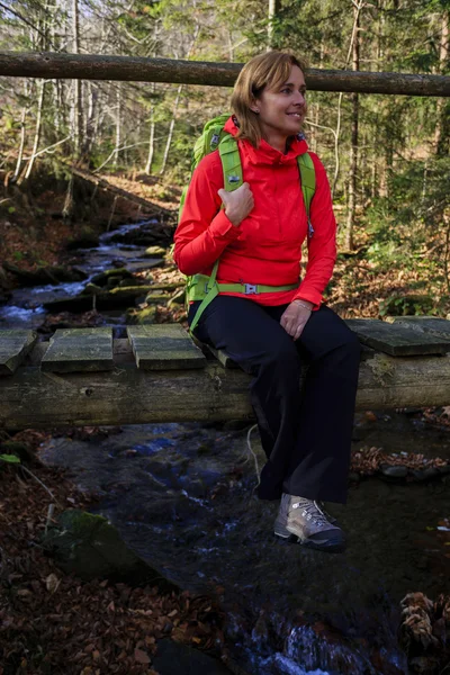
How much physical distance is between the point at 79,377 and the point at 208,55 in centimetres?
2020

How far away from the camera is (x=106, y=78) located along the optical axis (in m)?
3.75

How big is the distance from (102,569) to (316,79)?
12.6 feet

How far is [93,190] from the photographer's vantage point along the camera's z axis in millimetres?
22312

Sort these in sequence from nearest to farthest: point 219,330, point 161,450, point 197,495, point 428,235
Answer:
point 219,330
point 197,495
point 161,450
point 428,235

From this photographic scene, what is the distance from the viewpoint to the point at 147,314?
39.2 ft

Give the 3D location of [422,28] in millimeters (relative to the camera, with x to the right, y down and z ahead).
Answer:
(5002, -7824, 14578)

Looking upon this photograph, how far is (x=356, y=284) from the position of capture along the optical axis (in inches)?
461

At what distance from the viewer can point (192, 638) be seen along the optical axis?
3973mm

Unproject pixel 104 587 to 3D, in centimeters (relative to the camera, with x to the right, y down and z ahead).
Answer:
(-88, 182, 420)

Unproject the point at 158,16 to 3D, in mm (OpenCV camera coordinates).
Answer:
(-2999, -14390, 25781)

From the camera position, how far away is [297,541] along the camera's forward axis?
276 centimetres

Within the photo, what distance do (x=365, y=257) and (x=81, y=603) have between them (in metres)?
11.0

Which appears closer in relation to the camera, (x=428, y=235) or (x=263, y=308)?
(x=263, y=308)

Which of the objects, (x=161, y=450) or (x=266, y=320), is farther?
(x=161, y=450)

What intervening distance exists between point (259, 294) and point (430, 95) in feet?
7.53

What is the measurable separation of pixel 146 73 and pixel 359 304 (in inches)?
306

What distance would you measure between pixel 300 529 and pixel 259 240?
1.49 meters

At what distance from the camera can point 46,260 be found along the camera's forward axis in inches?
659

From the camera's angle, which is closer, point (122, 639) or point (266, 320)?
point (266, 320)

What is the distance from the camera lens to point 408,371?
3000 mm

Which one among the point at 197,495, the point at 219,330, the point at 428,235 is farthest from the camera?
the point at 428,235

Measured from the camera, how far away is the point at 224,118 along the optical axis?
332 centimetres
